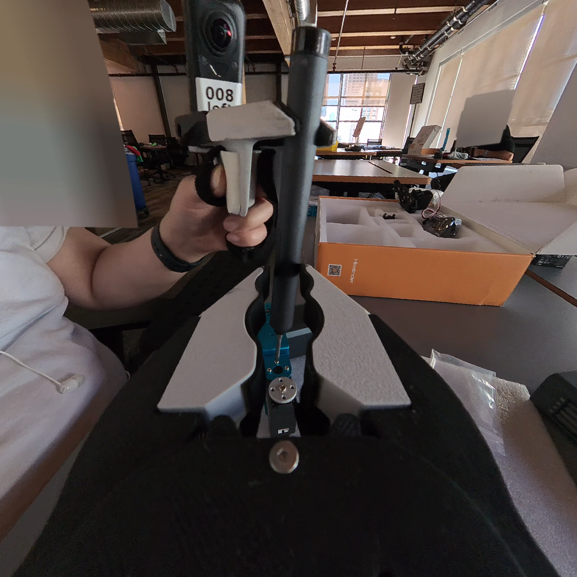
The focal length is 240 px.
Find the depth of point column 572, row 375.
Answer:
21.0 cm.
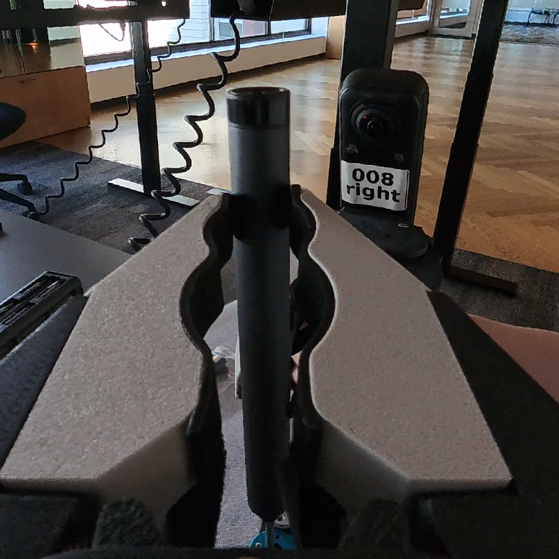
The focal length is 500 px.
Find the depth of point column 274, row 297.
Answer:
14.6 cm.
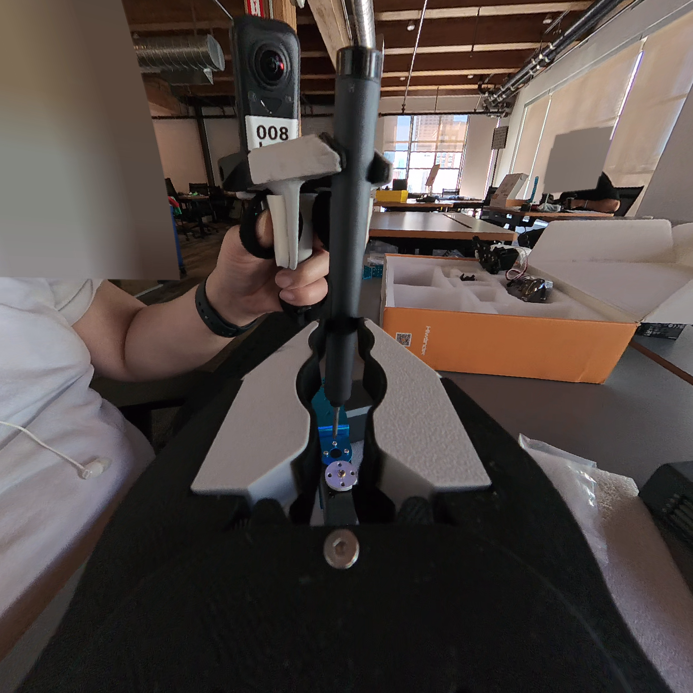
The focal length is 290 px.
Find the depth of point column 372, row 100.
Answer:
10.5 cm.
